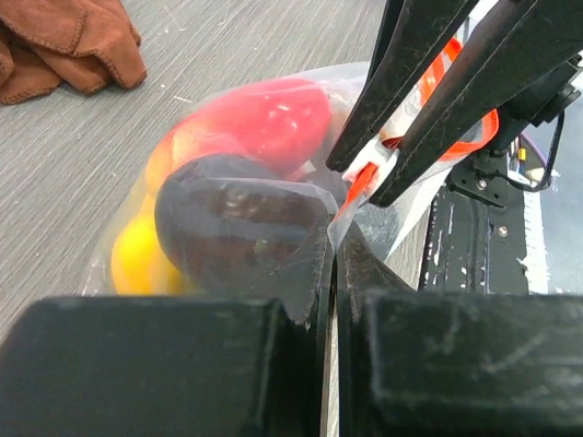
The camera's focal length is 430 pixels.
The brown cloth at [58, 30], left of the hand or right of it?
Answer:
left
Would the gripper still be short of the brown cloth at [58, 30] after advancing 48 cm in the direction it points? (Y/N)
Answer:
N
